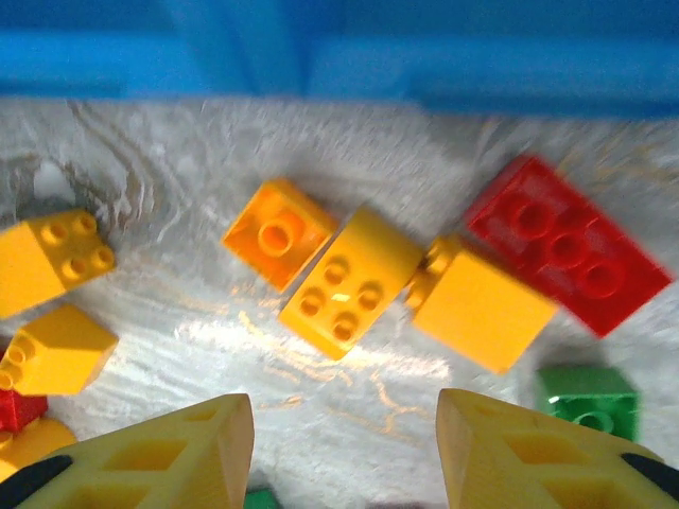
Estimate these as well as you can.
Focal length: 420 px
1. Would you agree or disagree that, from the camera's view, the green lego brick at pixel column 595, row 398 is not on the gripper's right?
a. disagree
b. agree
a. disagree
2. Would a small leftward shift of the gripper, as seen by the wrist camera, take it toward or away from the green lego brick at pixel column 595, row 398?
a. toward
b. away from
b. away from
